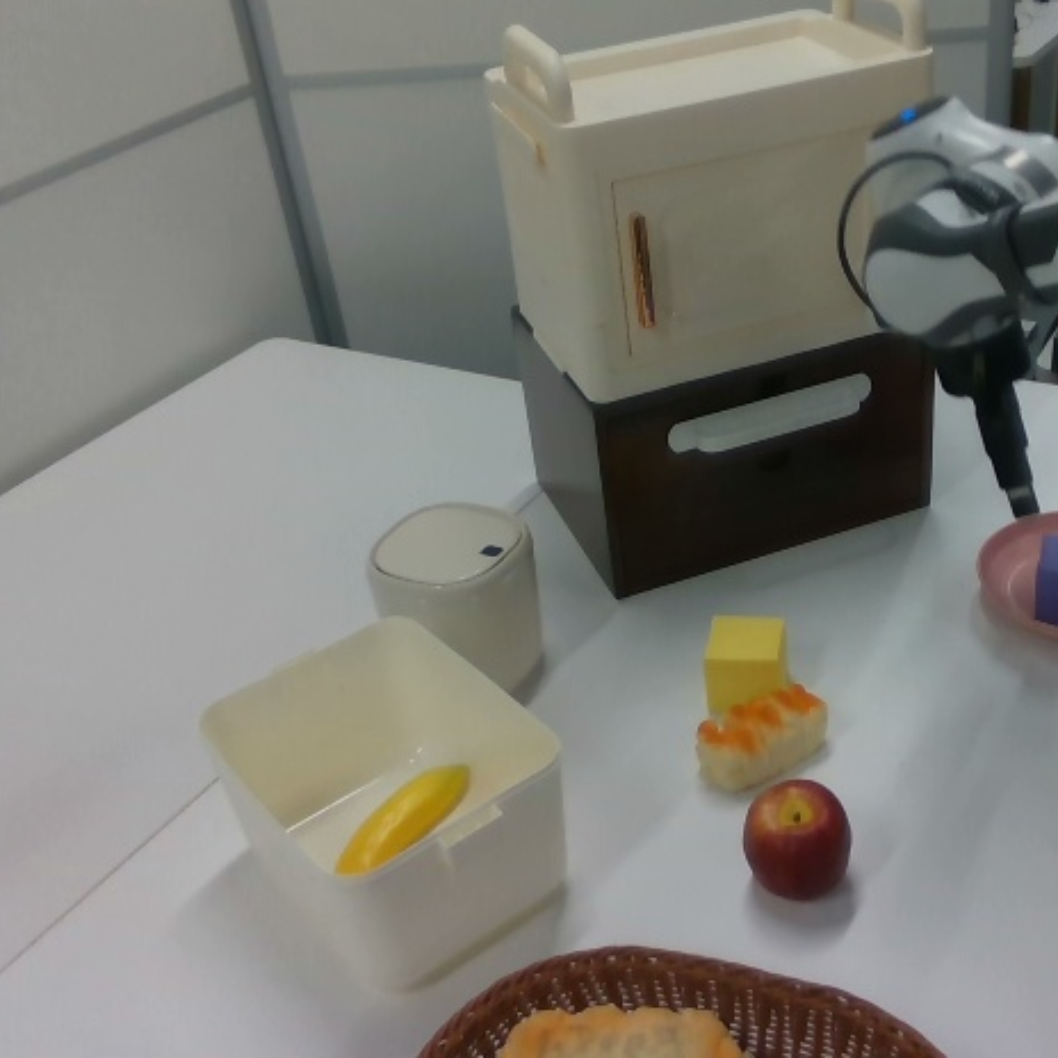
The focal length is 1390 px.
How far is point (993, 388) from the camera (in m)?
1.118
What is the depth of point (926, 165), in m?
1.025
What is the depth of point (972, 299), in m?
0.923
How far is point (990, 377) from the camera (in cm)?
111.4
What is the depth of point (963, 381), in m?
1.123
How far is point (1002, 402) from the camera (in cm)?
112.4
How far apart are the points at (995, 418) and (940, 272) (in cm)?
22.7
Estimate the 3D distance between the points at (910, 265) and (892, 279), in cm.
1.9
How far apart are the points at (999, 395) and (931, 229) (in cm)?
23.4
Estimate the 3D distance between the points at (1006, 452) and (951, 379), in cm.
7.5
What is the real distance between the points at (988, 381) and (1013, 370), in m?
0.022
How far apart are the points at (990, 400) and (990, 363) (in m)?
0.032
